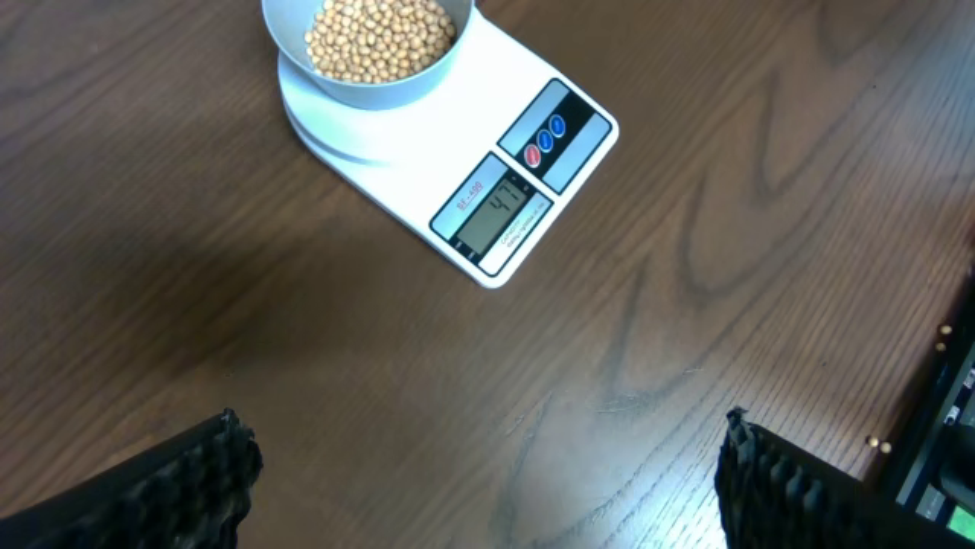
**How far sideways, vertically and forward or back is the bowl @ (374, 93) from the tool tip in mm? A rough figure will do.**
left: 68, then up: 40, then forward: 234

